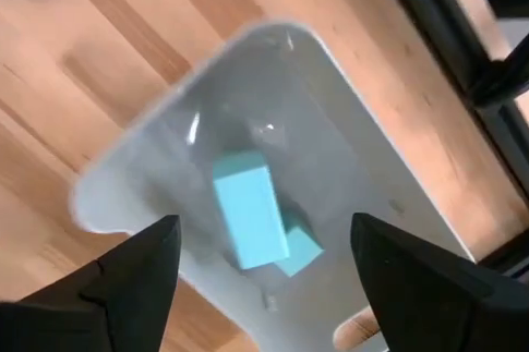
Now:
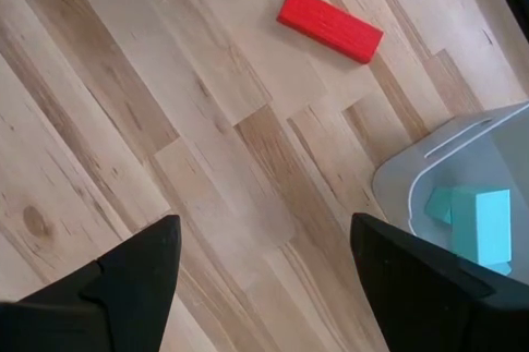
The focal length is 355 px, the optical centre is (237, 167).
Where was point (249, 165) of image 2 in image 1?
out of view
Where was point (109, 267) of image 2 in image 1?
on the gripper
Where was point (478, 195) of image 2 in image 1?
[218, 180]
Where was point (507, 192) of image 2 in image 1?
[263, 169]
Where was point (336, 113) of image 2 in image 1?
[49, 68]
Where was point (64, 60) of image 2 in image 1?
out of view
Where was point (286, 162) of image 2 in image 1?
[3, 149]
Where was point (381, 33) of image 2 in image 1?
out of view
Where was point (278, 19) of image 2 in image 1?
out of view
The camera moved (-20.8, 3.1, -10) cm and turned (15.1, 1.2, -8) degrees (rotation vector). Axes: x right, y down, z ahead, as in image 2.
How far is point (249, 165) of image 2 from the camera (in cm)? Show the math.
Same point in image 1: out of view, so can't triangulate
Depth ~ 32.8 cm
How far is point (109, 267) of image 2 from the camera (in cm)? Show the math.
Same point in image 1: it moves with the camera, so can't triangulate
Depth ~ 7.0 cm
